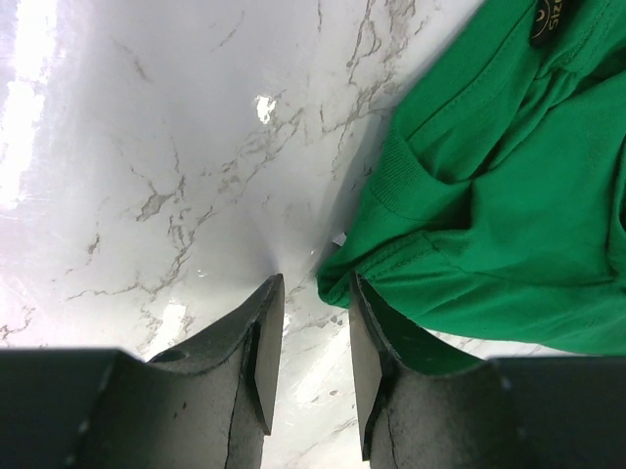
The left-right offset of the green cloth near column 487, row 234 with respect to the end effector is 3 inches to the right.
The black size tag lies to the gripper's right.
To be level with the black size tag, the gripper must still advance 2 inches.
